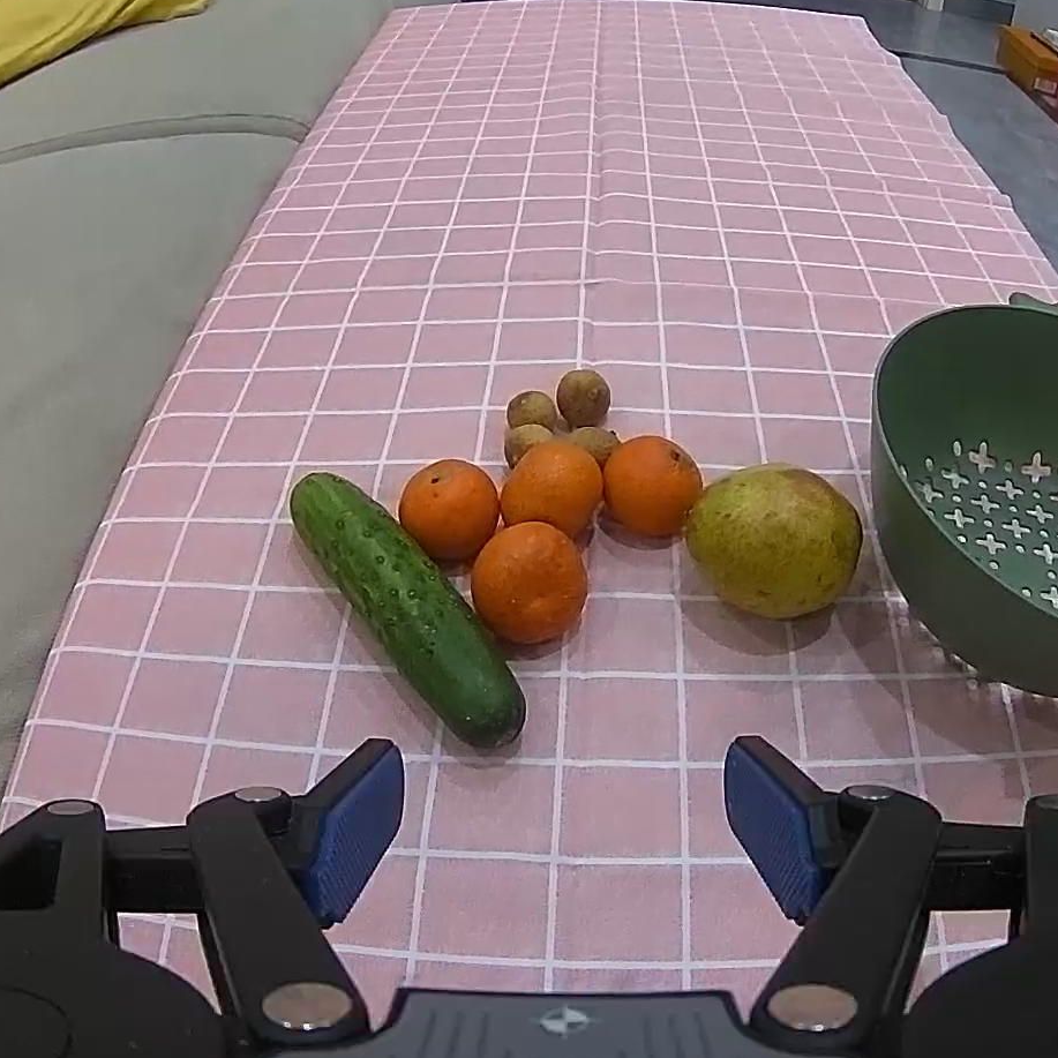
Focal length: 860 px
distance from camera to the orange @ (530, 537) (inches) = 13
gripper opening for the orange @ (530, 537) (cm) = 5
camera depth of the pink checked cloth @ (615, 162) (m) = 0.62
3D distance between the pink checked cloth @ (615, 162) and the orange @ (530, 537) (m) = 0.42
